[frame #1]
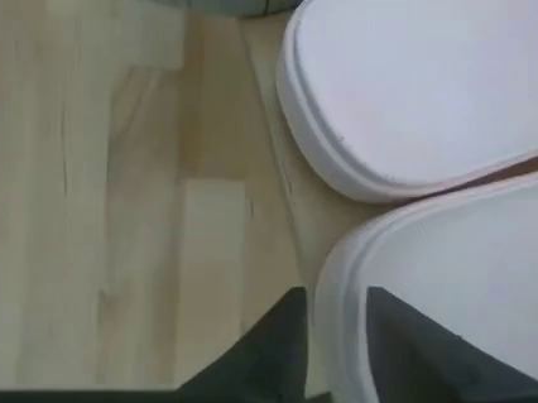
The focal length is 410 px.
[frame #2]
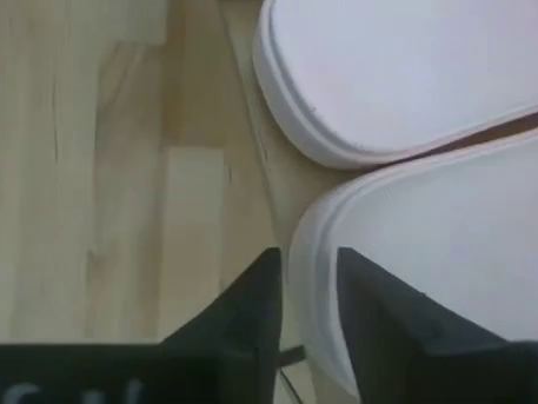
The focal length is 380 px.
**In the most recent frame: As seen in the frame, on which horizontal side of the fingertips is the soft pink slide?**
Right.

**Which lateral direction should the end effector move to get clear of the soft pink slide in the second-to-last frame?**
Left.

